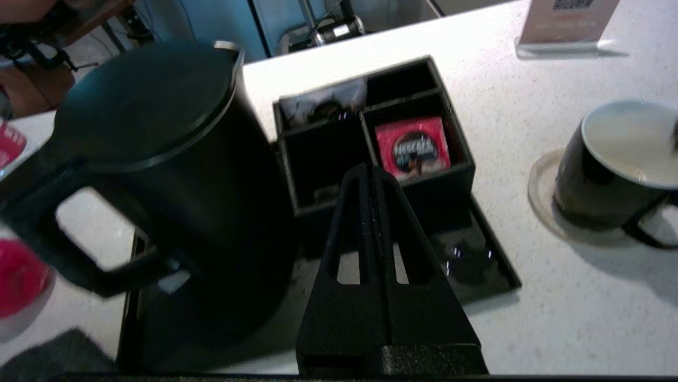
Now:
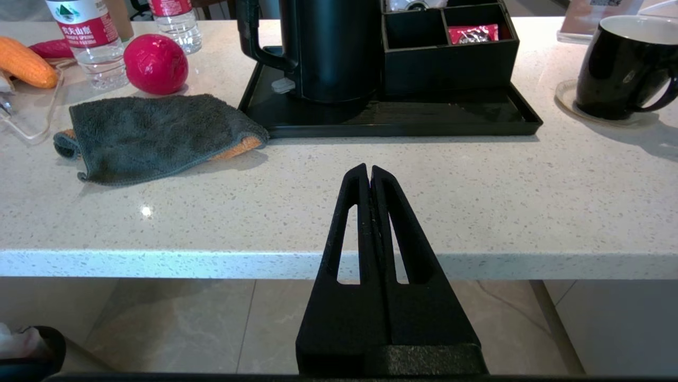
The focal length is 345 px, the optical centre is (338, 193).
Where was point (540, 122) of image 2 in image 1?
[520, 285]
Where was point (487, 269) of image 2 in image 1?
out of view
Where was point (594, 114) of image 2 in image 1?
[581, 225]
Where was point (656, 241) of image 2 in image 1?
out of view
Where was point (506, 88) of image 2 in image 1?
[467, 202]
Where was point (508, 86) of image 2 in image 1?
[469, 201]
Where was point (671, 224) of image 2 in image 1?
out of view
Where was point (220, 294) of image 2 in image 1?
hidden
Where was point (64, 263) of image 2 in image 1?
out of view
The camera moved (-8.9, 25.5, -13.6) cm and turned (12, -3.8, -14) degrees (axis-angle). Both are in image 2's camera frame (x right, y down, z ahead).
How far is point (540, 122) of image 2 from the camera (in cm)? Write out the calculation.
Match in image 1: (520, 285)
Lens distortion: small
Without the rotation = (520, 285) rotated by (-12, 3.8, 14) degrees = (529, 425)
Disparity in y = 425 − 122 = 303 px
Pixels from centre = 425 − 193 = 232 px
Depth = (focal length × move down − pixels from centre × move ahead) ÷ disparity = (345 × 25.5 − 232 × (-13.6)) ÷ 303 = (8797.5 − (-3155.2)) ÷ 303 = 11952.7 ÷ 303 = 39.4 cm
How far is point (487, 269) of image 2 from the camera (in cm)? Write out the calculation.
Match in image 1: out of view, so can't triangulate
Estimated depth ≈ 30.3 cm
